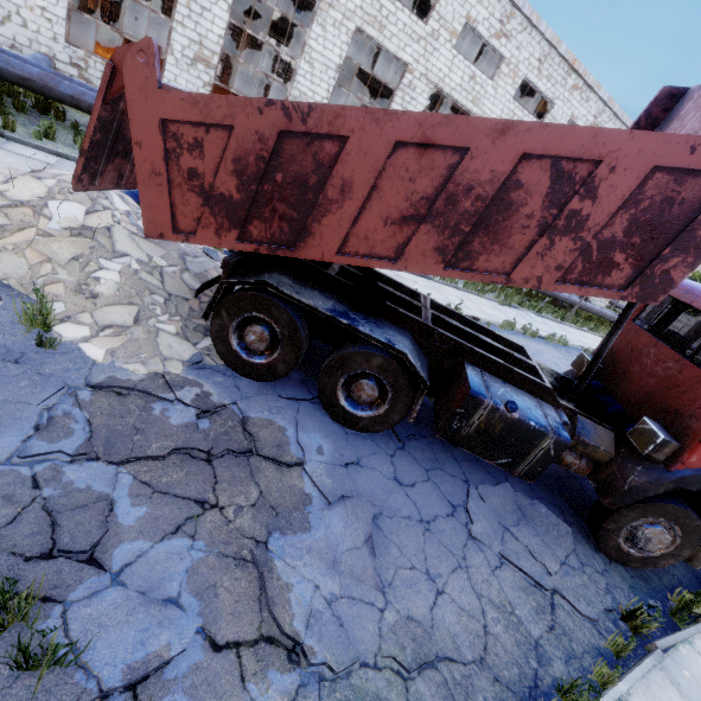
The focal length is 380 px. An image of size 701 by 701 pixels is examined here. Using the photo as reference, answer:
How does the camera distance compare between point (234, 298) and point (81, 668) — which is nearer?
point (81, 668)

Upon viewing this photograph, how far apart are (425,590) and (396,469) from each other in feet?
5.03

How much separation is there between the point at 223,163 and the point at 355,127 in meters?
1.39

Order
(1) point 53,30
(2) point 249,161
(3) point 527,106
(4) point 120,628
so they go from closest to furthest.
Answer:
(4) point 120,628
(2) point 249,161
(1) point 53,30
(3) point 527,106

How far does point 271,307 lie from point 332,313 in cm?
78

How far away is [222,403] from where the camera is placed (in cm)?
457

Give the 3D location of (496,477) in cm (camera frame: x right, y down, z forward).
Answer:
(229, 200, 598)

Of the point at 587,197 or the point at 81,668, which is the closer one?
the point at 81,668

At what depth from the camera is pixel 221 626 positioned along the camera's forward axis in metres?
2.79

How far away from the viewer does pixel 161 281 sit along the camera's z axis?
563 cm

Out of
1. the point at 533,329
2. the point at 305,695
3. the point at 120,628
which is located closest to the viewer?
the point at 120,628

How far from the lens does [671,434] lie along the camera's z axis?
4.82 m

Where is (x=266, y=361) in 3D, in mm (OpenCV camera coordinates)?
(-1111, 144, 5003)

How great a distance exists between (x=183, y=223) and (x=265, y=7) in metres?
33.2

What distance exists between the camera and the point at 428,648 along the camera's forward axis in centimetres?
327

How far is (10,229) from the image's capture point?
4720 millimetres

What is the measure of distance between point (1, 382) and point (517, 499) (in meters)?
6.46

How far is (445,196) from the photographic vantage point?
3.68 m

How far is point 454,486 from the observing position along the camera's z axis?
5.33 metres

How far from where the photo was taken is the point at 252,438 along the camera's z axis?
441 centimetres

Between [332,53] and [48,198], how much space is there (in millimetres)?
14689

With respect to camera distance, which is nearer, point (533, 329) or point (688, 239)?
point (688, 239)

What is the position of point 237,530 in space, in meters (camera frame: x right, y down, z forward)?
(-1.02, 1.63, 3.43)
